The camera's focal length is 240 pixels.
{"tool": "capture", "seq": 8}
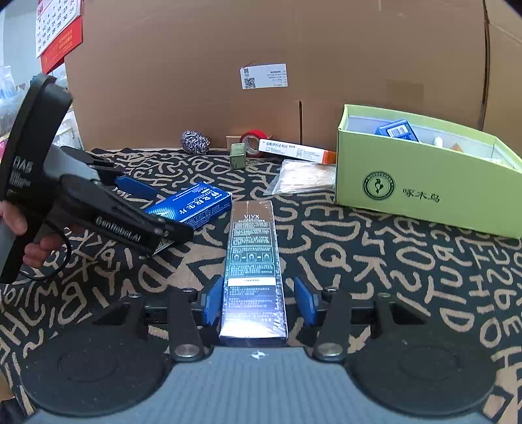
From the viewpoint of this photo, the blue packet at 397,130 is 28 centimetres away.
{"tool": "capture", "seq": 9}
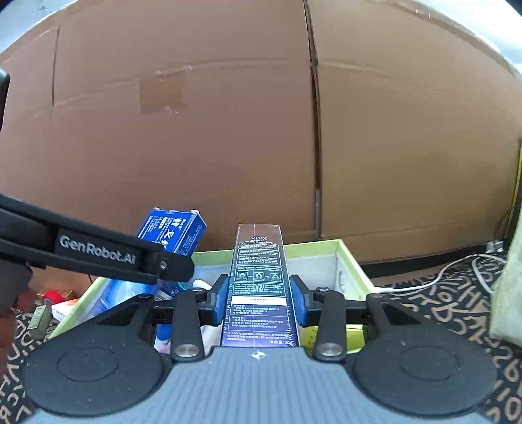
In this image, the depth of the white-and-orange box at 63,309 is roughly 25 centimetres.
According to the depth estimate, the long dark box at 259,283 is 12 centimetres from the camera.
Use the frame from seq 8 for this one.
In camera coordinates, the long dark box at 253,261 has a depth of 15 centimetres.
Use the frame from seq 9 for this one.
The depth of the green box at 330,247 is 28 centimetres.
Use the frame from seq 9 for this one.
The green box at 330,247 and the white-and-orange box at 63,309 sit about 38 centimetres from each other.
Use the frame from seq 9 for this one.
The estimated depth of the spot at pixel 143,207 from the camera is 28 centimetres.
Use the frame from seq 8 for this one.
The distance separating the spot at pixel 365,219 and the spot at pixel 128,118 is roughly 54 centimetres.
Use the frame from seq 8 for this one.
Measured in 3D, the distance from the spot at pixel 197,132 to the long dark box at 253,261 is 36 centimetres.
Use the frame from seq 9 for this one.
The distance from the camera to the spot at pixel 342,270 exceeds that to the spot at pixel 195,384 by 21 centimetres.
